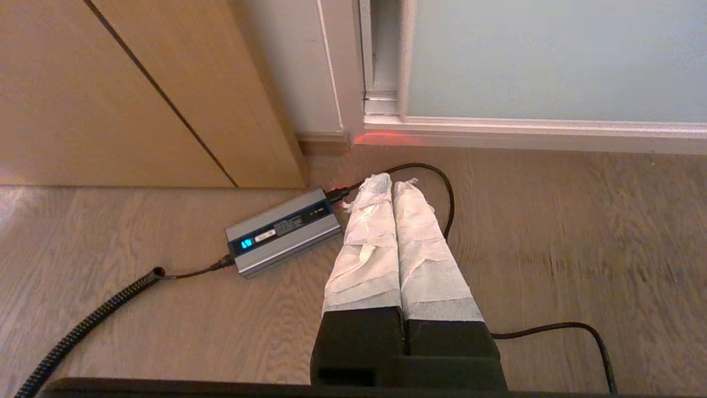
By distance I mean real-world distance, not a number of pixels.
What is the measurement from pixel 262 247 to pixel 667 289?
80.2 centimetres

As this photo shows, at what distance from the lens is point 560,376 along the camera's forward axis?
643 millimetres

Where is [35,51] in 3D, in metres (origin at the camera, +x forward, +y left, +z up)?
(0.473, 0.415, 0.198)

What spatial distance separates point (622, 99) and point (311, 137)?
64.5cm

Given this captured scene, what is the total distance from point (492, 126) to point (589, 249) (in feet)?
1.064

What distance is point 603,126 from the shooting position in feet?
2.545

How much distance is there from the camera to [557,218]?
769 mm

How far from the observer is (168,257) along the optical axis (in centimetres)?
80.3

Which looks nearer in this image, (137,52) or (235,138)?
(137,52)

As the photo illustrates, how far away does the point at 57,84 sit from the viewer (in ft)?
1.735

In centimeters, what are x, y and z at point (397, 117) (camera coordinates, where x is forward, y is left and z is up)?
(82.6, -10.4, 19.5)

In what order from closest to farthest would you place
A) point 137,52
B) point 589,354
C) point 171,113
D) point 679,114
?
point 137,52, point 171,113, point 589,354, point 679,114

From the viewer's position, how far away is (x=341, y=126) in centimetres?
81.1

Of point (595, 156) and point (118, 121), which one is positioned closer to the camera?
point (118, 121)

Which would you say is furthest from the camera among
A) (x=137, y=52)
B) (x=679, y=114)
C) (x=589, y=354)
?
(x=679, y=114)

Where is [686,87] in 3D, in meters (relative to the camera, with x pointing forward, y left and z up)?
(0.667, -0.624, 0.214)

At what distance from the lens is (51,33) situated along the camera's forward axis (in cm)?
44.5

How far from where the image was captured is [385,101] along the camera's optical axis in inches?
33.16

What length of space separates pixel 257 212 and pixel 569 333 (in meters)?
0.686

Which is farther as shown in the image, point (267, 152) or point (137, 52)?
point (267, 152)

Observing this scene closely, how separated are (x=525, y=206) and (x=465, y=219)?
0.135m

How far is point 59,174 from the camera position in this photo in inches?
31.82

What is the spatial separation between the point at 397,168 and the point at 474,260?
265 millimetres
